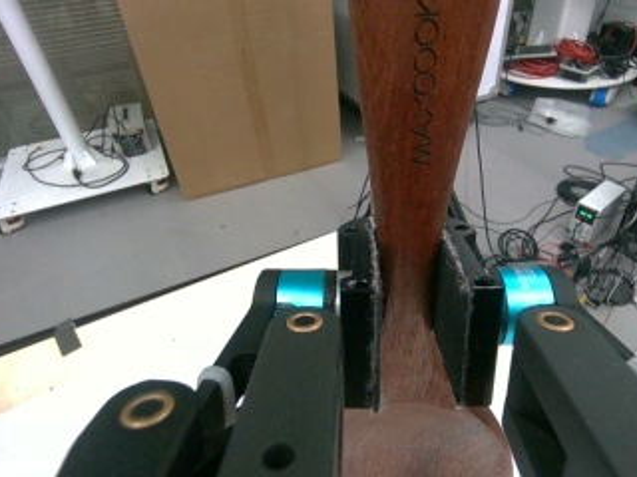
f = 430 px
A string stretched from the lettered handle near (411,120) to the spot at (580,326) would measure 0.04 m.
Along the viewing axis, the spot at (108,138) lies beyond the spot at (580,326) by 2.07 m.
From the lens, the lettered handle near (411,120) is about 0.07 m away.
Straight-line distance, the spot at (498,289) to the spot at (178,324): 0.51 m.
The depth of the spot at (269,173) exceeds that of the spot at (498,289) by 1.86 m.
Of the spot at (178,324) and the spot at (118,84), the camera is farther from the spot at (118,84).
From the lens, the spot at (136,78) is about 2.22 m away.
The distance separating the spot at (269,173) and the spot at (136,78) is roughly 0.90 m.
